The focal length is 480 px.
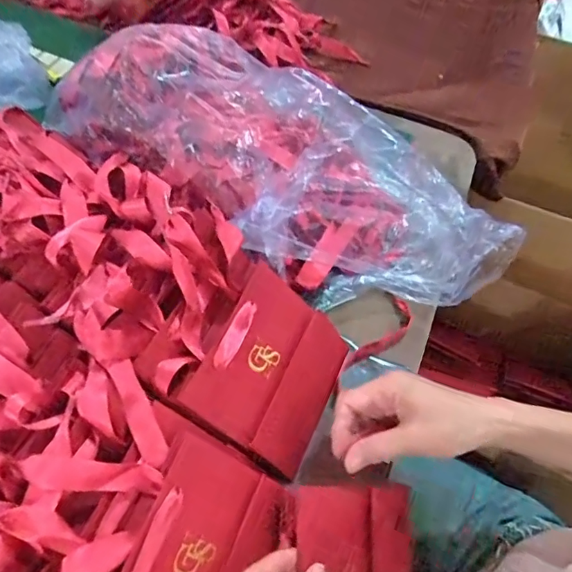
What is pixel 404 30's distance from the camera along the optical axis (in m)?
0.967

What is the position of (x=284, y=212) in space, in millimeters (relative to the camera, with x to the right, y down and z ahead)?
(-2, -64, 415)

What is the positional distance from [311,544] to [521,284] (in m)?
0.618

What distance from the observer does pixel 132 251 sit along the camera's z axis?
1.192 feet

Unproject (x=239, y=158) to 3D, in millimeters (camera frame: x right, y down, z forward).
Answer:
(-44, -123, 460)

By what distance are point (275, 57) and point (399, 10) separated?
0.382 meters

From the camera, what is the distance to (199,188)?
1.554ft

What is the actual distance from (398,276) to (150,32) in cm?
37.5

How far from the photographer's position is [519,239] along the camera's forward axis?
45.0cm

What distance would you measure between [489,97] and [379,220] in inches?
29.20

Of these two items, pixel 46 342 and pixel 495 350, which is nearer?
pixel 46 342

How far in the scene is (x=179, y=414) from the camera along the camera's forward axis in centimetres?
36.0

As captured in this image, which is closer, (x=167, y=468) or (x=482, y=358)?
(x=167, y=468)

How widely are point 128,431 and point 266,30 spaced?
0.604 metres

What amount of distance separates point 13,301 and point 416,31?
0.906 meters

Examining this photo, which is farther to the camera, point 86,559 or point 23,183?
point 23,183

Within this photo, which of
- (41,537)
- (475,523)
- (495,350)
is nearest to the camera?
(41,537)

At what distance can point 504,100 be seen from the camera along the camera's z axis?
106.6cm

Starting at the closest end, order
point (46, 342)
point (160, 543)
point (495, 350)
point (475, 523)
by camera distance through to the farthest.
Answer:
point (160, 543) → point (46, 342) → point (475, 523) → point (495, 350)

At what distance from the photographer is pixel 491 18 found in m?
0.873

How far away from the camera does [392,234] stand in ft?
1.568

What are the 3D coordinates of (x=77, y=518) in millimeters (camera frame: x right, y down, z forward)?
(-136, 152, 311)

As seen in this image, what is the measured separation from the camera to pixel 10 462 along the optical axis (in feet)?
0.961
